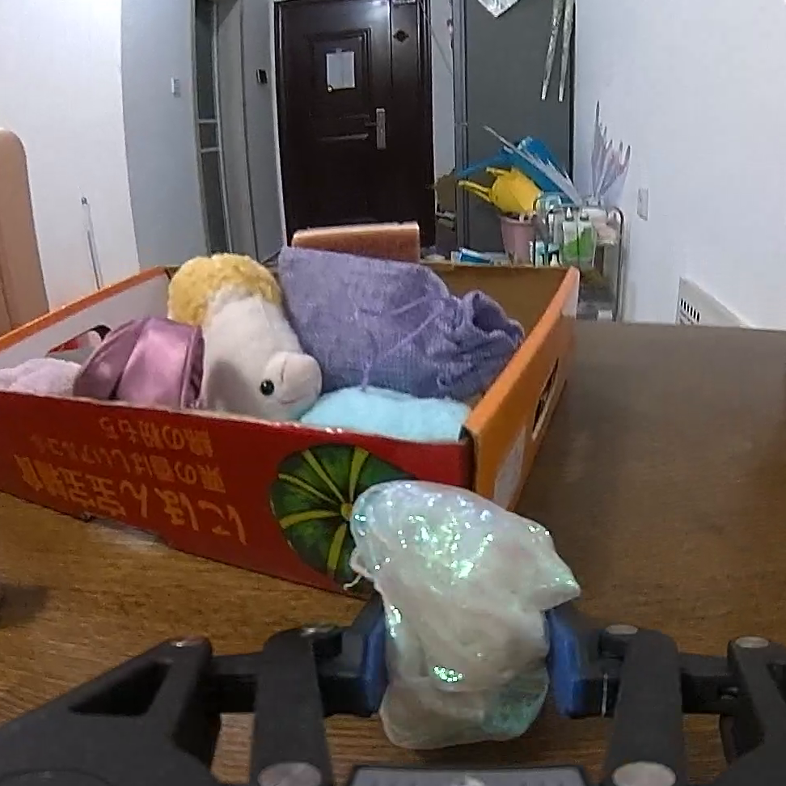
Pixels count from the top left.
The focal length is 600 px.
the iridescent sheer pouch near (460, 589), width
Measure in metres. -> 0.040 m
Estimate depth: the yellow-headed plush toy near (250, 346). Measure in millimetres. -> 251 mm
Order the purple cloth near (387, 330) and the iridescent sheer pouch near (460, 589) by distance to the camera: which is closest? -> the iridescent sheer pouch
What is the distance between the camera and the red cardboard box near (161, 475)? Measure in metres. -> 0.203 m
